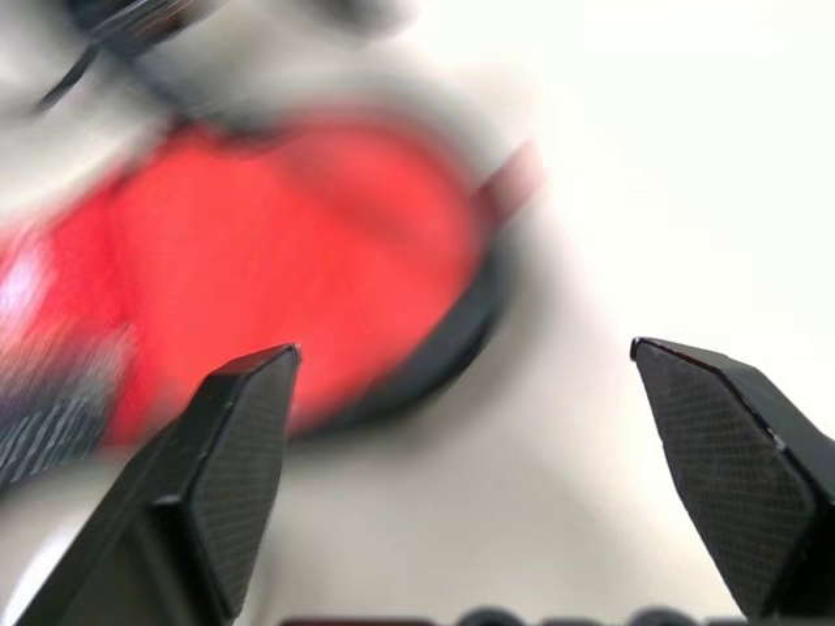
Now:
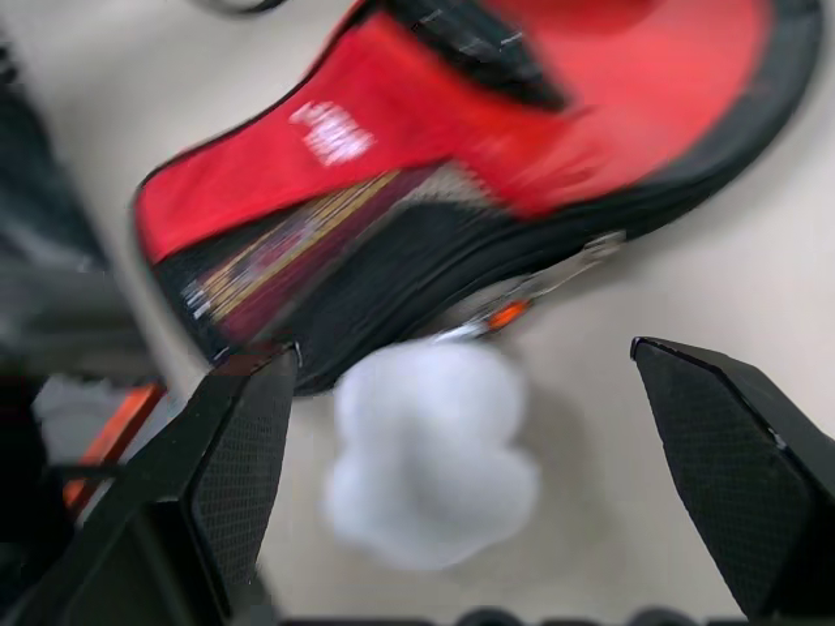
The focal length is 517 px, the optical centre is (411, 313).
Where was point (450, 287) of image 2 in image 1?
hidden
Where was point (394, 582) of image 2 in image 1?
out of view
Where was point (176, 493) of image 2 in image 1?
on the gripper
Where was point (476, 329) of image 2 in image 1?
hidden
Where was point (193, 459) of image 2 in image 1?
on the gripper
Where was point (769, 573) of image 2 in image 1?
on the gripper
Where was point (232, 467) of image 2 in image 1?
on the gripper
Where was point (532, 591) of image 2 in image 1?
out of view
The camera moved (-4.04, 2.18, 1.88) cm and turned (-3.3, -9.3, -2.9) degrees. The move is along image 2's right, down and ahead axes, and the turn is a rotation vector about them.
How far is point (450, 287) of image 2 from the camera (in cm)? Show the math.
Match in image 1: hidden, so can't triangulate
Depth ≈ 16.9 cm
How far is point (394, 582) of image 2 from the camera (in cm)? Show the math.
Match in image 1: out of view, so can't triangulate
Depth ≈ 14.2 cm
